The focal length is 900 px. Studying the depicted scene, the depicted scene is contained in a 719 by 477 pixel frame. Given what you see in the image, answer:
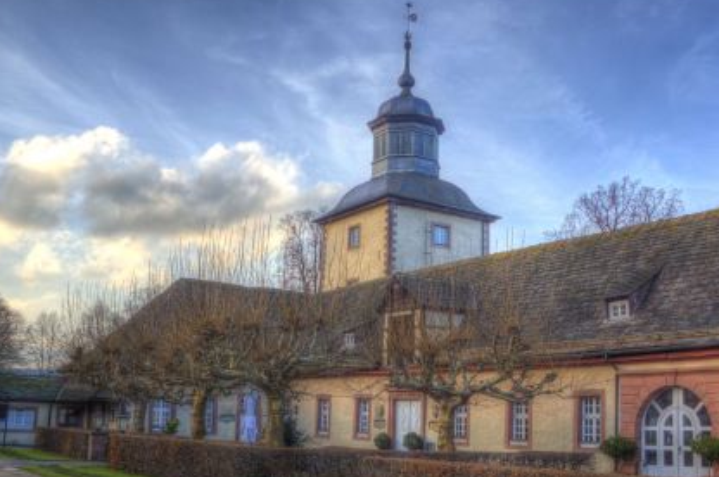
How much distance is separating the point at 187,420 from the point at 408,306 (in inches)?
803

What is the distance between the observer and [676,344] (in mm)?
19575

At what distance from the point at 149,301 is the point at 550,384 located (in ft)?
53.3

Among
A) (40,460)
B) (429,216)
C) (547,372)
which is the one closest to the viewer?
(547,372)

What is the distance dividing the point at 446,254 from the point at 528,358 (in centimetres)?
2477

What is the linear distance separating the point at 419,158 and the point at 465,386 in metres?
27.4

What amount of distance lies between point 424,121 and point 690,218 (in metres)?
24.7

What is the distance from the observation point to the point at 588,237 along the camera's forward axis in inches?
1062

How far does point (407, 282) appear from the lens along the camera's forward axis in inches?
1094

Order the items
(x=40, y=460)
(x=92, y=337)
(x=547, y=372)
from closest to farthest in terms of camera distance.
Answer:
1. (x=547, y=372)
2. (x=40, y=460)
3. (x=92, y=337)

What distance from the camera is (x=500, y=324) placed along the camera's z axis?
895 inches

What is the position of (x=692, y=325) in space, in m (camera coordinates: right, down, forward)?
(7.54, 1.98, 19.90)

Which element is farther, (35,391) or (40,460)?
(35,391)

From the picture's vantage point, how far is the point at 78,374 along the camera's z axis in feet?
122

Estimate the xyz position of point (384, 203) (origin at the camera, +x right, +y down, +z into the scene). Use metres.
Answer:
(1.25, -1.75, 44.56)

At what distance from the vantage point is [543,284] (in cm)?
2627

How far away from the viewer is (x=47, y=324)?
247 ft

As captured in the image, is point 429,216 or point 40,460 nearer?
point 40,460

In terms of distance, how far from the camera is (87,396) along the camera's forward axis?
171 ft

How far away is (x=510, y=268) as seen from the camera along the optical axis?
28468mm

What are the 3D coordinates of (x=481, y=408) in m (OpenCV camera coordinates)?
(3.50, 4.89, 25.55)

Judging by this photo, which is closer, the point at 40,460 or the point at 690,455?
the point at 690,455

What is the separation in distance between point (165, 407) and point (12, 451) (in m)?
6.97
